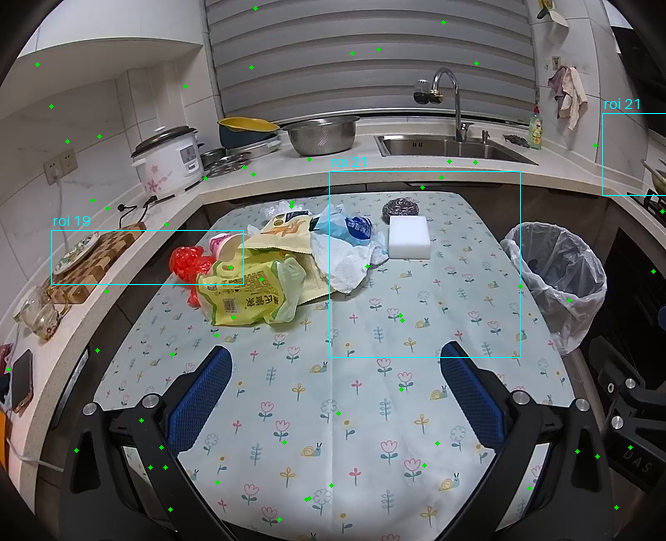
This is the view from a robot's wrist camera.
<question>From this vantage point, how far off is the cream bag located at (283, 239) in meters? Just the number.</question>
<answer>0.349</answer>
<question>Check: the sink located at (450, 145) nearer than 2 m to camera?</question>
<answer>yes</answer>
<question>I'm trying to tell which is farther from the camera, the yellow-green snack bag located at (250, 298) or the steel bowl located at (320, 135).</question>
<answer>steel bowl</answer>
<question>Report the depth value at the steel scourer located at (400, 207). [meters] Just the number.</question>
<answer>0.493</answer>
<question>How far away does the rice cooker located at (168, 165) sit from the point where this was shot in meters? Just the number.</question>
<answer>0.657</answer>
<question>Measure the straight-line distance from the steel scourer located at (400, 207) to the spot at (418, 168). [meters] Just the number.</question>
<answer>0.200</answer>
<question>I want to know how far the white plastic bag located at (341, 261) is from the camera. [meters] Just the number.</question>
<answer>0.362</answer>
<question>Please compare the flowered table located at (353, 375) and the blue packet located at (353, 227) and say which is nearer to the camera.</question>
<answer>flowered table</answer>
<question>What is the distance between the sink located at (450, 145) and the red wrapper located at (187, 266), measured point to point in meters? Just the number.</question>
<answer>1.103</answer>
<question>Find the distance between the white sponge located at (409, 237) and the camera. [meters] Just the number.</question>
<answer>0.406</answer>
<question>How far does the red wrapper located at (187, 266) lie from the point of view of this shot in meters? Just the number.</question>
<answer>0.414</answer>
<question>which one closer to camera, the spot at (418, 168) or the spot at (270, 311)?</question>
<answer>spot at (270, 311)</answer>
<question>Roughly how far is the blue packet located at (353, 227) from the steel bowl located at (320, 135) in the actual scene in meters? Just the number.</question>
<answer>0.505</answer>
